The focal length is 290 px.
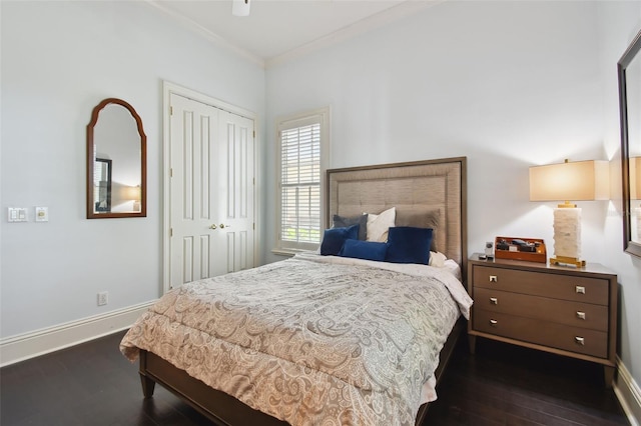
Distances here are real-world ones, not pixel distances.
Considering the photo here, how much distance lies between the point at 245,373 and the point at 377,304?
710 millimetres

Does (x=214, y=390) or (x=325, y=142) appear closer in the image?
(x=214, y=390)

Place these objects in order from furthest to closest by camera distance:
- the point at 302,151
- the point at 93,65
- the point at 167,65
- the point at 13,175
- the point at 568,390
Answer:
the point at 302,151
the point at 167,65
the point at 93,65
the point at 13,175
the point at 568,390

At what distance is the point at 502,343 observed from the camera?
8.41 feet

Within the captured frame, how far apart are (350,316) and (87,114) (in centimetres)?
294

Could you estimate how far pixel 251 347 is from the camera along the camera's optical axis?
129 centimetres

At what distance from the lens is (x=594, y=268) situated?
81.4 inches

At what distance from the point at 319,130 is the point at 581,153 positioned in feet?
8.66

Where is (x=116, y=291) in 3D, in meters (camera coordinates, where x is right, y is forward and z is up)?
(-2.00, 2.86, -0.77)

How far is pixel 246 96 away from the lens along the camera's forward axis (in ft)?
13.5

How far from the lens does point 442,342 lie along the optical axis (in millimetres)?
1617

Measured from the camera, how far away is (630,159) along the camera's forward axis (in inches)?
68.1

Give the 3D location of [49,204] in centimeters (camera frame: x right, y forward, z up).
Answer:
(-226, 243, 7)

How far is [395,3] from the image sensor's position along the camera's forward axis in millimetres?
3135

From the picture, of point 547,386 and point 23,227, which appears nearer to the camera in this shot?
point 547,386

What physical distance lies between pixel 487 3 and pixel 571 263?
245 centimetres

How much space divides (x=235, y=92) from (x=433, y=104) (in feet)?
8.42

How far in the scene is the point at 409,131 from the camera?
125 inches

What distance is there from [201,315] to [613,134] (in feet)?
9.72

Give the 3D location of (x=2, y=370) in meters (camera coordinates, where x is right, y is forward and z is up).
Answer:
(-2.33, 2.13, -1.16)

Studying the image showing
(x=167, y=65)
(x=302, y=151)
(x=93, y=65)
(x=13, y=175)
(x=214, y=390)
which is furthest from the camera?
(x=302, y=151)

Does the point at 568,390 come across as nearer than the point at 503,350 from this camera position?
Yes

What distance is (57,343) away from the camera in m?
2.46
